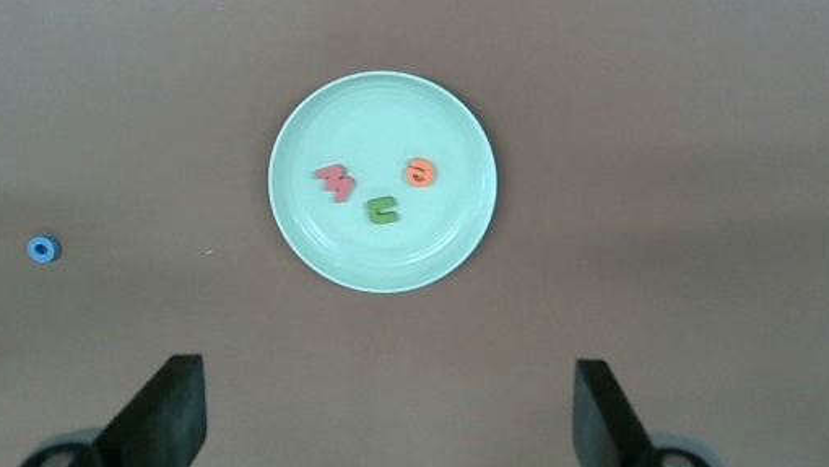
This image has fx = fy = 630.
[request] How far laterally do the gripper fingers have to travel to be aligned with the blue plate near x=384, y=222?
[reply] Left by 3.3 centimetres.
[request] how far till the fingertips are even with the blue plate near x=384, y=222
[reply] 40.5 centimetres.
